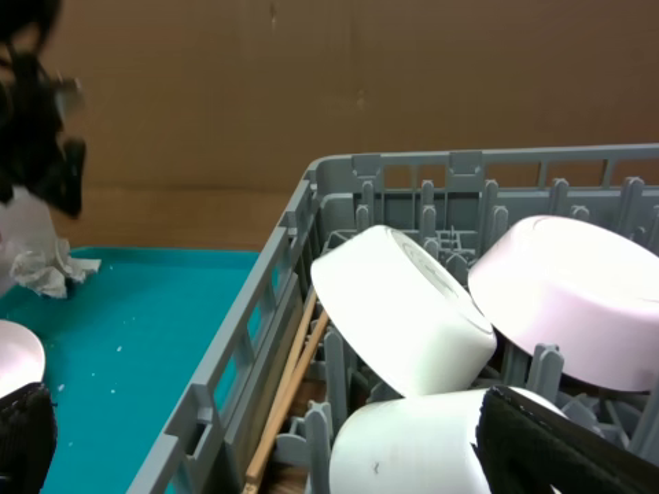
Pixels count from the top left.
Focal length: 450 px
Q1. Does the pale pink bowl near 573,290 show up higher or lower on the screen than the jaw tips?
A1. higher

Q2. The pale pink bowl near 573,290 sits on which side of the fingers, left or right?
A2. right

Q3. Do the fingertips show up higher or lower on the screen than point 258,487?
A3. higher

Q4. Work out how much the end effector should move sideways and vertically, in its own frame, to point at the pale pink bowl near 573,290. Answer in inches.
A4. 6.4 to the right, 1.9 down

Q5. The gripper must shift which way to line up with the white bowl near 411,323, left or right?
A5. right

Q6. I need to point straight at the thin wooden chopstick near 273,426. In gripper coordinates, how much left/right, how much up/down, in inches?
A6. 0.2 to the right, 5.3 down

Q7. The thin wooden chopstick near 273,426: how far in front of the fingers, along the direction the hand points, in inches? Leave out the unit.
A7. 4.8

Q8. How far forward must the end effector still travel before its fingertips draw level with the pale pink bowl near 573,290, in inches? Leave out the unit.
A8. 5.2

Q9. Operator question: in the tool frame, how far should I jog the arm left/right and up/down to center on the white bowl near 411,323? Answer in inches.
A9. 2.9 to the right, 2.2 down

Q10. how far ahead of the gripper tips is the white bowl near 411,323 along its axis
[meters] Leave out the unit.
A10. 0.116

